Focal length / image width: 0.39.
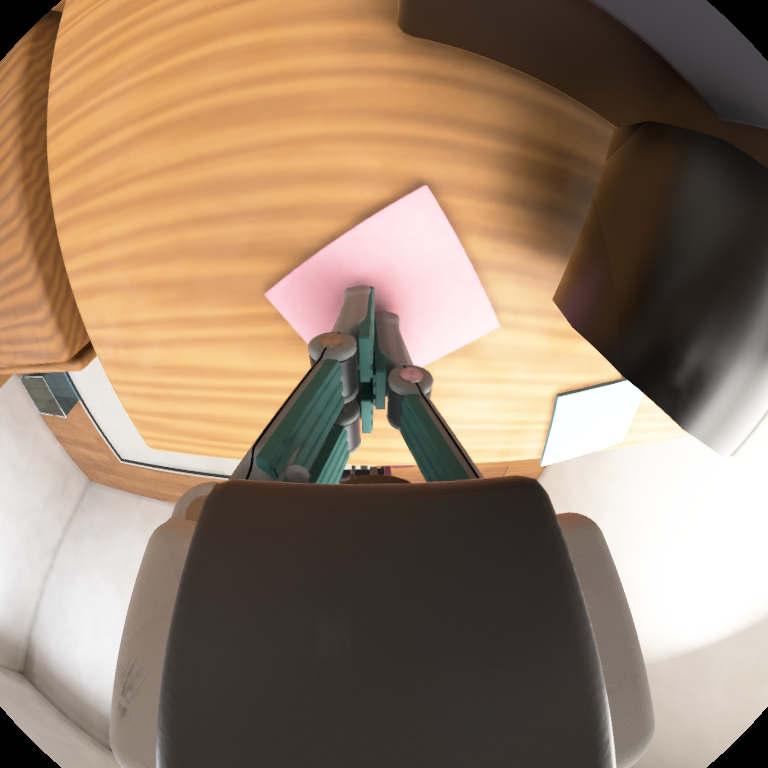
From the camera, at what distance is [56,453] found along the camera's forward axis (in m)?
1.867

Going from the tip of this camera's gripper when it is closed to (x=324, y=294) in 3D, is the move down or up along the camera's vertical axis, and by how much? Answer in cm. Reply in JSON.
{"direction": "up", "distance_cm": 2.5}

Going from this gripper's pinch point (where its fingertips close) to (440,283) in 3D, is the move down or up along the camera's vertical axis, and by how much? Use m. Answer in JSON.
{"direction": "up", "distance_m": 0.029}

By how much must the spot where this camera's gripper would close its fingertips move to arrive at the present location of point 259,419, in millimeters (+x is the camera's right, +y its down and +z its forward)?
(-78, 41, 58)

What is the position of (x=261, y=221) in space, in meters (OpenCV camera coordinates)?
(-0.055, -0.073, 0.115)

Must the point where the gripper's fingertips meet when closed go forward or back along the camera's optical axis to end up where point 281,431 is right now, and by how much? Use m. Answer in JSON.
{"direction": "back", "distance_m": 0.071}

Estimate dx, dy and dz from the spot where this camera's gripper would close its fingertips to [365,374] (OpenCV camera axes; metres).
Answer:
(-0.001, 0.014, -0.030)

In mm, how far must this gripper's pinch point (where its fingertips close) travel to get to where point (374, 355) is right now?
22

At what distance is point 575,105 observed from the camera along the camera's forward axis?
2.98 inches

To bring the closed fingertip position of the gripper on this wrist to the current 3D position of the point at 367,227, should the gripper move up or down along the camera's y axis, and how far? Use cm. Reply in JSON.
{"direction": "up", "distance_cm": 4.9}

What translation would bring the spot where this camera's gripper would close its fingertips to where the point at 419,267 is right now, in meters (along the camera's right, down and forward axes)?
(0.021, -0.035, -0.004)

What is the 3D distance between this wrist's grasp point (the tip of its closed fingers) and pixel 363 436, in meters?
0.087

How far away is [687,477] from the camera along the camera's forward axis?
0.767m

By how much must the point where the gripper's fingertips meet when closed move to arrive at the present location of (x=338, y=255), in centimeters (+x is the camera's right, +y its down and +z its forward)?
(-1.5, -4.0, -0.8)

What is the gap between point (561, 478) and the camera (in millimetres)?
1800

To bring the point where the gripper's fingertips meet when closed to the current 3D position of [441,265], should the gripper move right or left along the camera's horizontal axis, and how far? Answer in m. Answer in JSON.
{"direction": "right", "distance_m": 0.031}

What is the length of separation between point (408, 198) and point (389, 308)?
0.172 ft

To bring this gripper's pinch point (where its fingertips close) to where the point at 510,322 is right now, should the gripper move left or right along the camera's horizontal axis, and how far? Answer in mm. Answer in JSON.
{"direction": "right", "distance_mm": 72}

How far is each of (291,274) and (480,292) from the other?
3.51 inches

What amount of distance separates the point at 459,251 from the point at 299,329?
0.086 m
